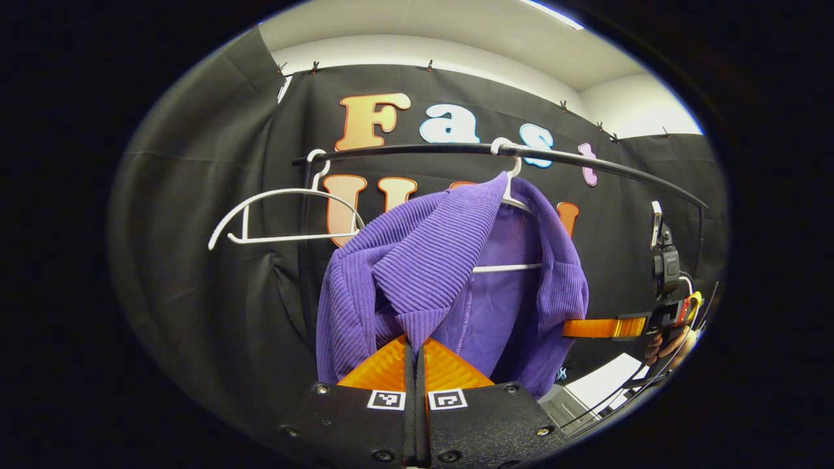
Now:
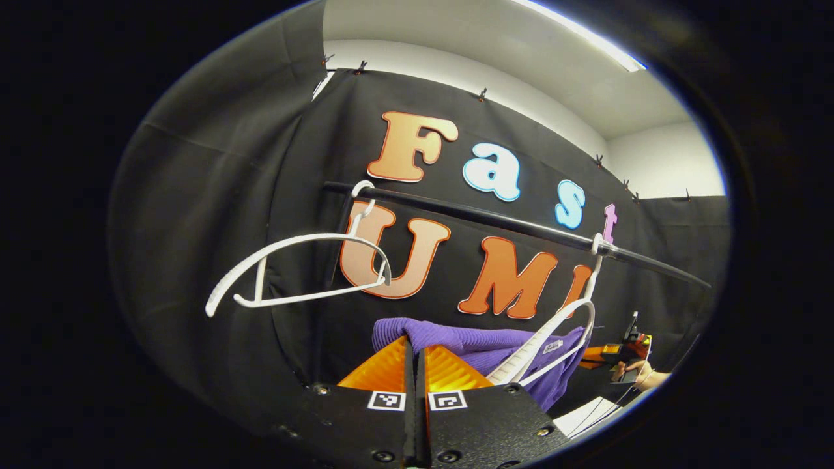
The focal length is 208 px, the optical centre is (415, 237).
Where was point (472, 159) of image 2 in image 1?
[427, 120]
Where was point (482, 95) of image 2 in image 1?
[429, 66]
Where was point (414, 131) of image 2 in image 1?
[370, 108]
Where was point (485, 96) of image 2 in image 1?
[432, 66]
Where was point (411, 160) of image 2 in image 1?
[371, 132]
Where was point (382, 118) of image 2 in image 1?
[340, 104]
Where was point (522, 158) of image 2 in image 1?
[476, 111]
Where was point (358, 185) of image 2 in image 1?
[312, 153]
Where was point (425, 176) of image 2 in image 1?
[386, 142]
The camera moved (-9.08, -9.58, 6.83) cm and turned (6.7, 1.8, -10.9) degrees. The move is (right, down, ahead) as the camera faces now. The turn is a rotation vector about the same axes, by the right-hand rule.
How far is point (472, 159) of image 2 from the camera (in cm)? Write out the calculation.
Same point in image 1: (427, 120)
Lens distortion: too large to triangulate
Depth ≈ 66.0 cm
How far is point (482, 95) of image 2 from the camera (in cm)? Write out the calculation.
Same point in image 1: (429, 66)
Lens distortion: too large to triangulate
Depth ≈ 69.3 cm
